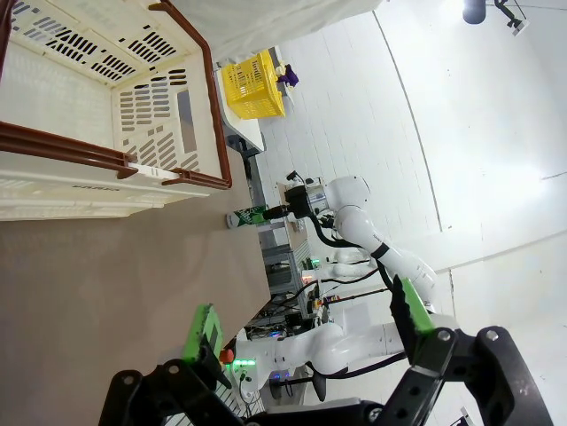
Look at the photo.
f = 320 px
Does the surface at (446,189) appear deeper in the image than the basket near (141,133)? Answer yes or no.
yes

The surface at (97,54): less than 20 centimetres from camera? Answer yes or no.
no

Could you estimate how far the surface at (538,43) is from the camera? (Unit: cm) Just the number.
304.8

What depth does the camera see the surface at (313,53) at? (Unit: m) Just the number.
3.994

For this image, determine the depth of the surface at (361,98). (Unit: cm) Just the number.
386.7

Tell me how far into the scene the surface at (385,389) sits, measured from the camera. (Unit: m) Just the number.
3.527

